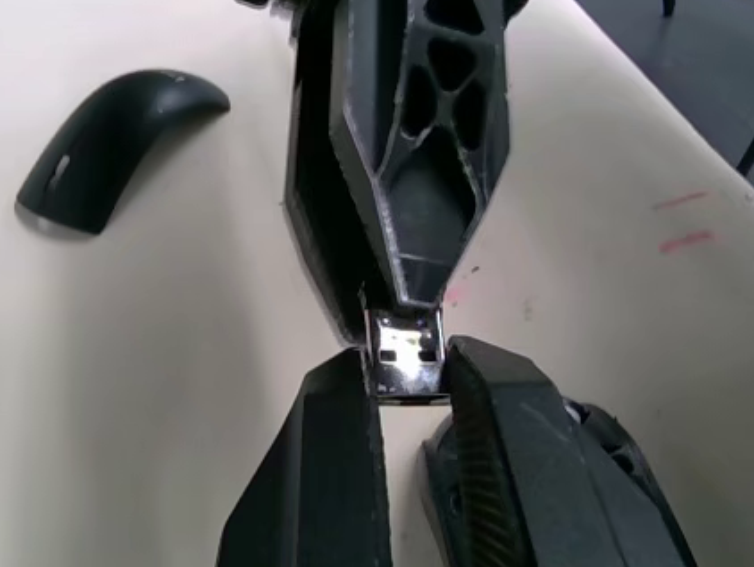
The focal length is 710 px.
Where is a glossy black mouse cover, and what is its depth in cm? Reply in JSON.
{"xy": [83, 170], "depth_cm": 31.5}
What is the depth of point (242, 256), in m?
0.286
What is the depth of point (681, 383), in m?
0.216
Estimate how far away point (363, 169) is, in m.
0.097
